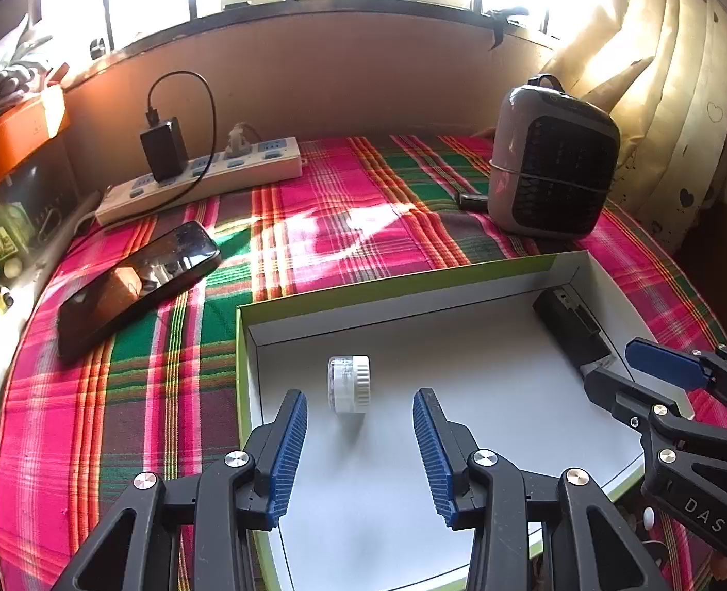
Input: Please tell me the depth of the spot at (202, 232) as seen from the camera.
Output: The image puts the spot at (202, 232) at a depth of 9.4 in.
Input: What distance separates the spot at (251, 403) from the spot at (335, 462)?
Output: The Euclidean distance from the spot at (251, 403) to the spot at (335, 462) measures 1.9 in.
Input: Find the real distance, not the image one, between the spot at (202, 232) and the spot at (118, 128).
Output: The spot at (202, 232) and the spot at (118, 128) are 13.0 in apart.
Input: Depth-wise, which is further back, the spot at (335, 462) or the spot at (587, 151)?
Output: In this photo, of the spot at (335, 462) and the spot at (587, 151), the more distant one is the spot at (587, 151).
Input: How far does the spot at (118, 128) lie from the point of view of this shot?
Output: Seen from the camera, the spot at (118, 128) lies at a depth of 12.9 in.
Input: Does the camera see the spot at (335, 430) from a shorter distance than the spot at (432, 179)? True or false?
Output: true
